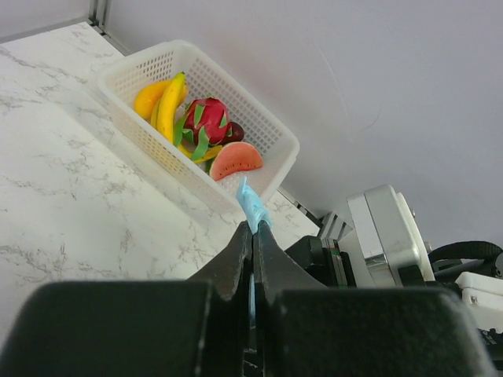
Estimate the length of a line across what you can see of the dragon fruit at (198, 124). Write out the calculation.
Real size ≈ 8.5 cm
Endpoints: (185, 111), (218, 143)
Size in pixels = √((218 - 185)² + (143 - 111)²) = 46 px
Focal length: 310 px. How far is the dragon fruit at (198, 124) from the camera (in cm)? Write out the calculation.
Depth = focal length × real size / size in pixels = 310 × 8.5 / 46 = 57.3 cm
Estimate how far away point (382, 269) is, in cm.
14.2
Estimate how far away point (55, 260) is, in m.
0.428
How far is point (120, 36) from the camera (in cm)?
72.8
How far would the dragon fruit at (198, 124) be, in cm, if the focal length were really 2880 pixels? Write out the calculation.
Depth = focal length × real size / size in pixels = 2880 × 8.5 / 46 = 532.2 cm
